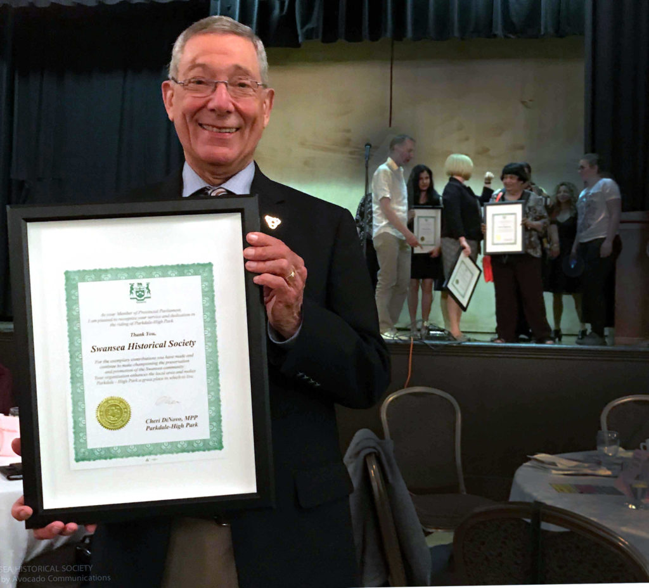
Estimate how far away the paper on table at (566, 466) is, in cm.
277.3
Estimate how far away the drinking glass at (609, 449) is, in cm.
285.7
